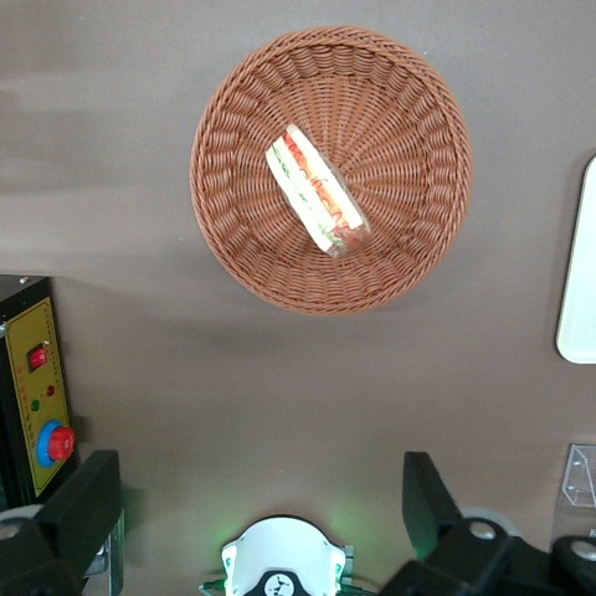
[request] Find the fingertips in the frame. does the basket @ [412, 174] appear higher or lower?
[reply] Higher
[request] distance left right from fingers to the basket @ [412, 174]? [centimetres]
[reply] Right 13.9 centimetres
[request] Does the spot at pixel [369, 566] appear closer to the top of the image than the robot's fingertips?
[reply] No
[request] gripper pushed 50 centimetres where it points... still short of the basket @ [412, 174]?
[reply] No
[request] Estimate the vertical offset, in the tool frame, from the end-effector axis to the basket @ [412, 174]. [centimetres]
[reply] Up 13.3 centimetres
